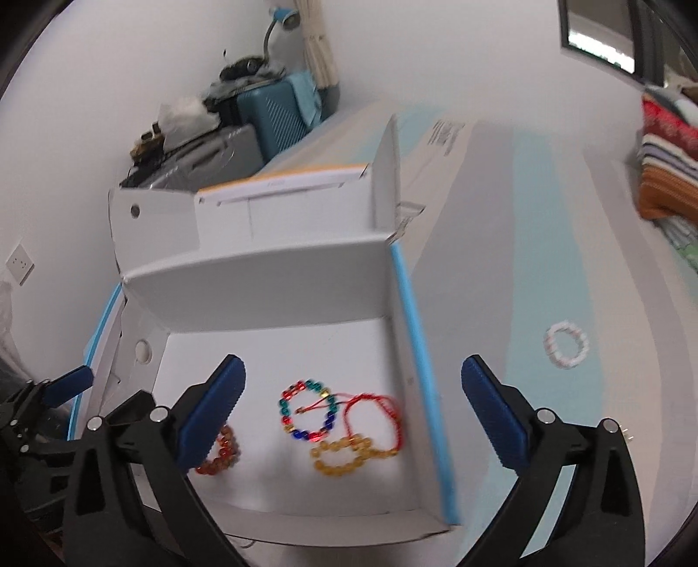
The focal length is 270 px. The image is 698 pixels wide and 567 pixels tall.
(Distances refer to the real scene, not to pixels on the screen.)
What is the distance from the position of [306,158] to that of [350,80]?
0.614 metres

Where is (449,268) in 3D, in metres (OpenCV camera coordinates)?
(0.137, -0.023, 0.377)

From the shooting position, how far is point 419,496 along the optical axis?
183mm

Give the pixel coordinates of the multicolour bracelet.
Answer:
[308,410]

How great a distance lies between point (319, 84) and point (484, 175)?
78.2cm

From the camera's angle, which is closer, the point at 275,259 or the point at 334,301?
the point at 275,259

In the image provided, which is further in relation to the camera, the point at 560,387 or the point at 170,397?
the point at 170,397

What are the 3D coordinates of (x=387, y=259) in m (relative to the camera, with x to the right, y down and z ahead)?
(0.030, -0.024, 0.256)

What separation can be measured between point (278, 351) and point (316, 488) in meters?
0.164

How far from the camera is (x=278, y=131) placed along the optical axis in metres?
0.832

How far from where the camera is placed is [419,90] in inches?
34.69

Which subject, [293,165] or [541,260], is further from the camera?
[293,165]

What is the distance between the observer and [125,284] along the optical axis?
0.246 m

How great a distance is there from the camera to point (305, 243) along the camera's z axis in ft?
0.797

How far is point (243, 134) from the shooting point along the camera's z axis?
71.7 cm

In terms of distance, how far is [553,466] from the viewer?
0.042m

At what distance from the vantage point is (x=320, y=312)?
30.9 centimetres

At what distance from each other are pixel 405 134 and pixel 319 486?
92.0cm
